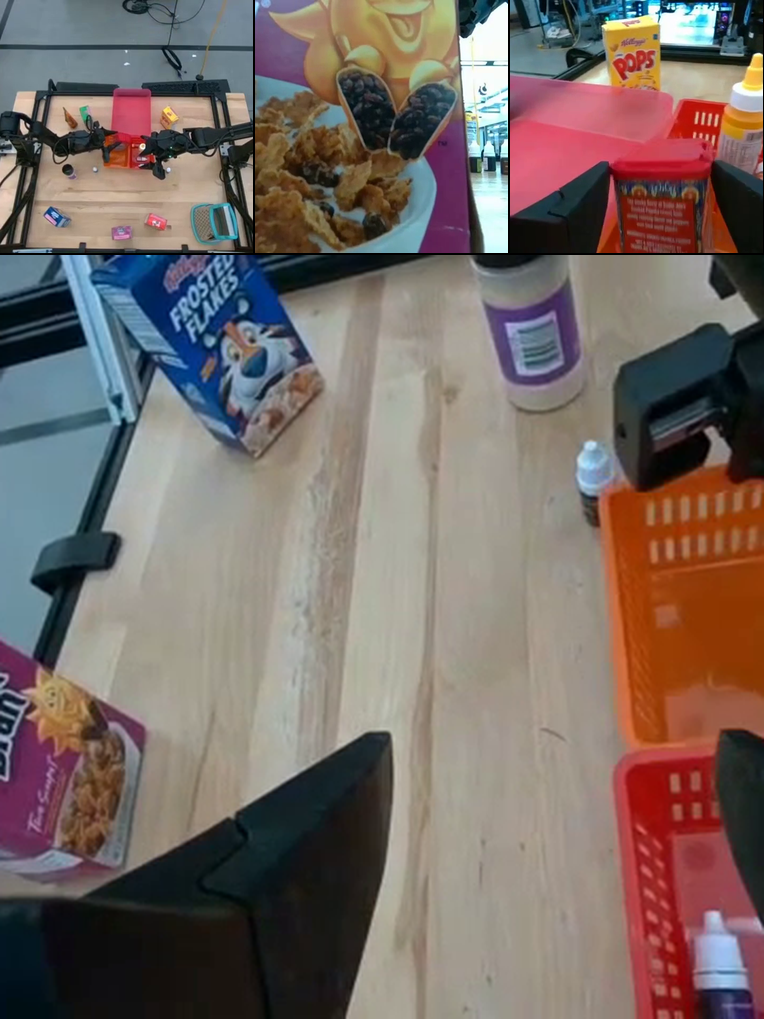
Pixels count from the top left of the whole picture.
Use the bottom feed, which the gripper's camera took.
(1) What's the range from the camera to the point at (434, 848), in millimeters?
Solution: 290 mm
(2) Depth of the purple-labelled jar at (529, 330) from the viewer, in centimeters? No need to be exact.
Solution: 34 cm
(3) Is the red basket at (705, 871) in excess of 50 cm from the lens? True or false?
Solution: False
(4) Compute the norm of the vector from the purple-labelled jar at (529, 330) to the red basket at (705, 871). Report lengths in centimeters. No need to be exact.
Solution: 27 cm
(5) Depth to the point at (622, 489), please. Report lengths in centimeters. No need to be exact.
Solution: 27 cm
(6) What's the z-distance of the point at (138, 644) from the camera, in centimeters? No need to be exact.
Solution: 42 cm
